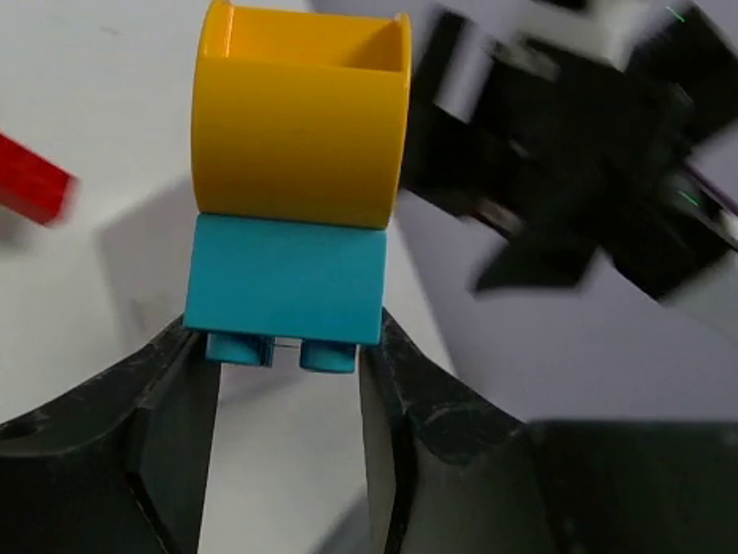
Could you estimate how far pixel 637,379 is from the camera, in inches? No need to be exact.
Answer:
34 in
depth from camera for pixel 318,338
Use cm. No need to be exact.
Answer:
10 cm
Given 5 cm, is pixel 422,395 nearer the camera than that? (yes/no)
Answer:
No
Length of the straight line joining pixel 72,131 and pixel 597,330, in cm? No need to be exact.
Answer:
69 cm
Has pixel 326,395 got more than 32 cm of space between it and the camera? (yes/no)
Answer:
Yes
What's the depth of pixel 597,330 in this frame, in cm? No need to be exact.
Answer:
86 cm
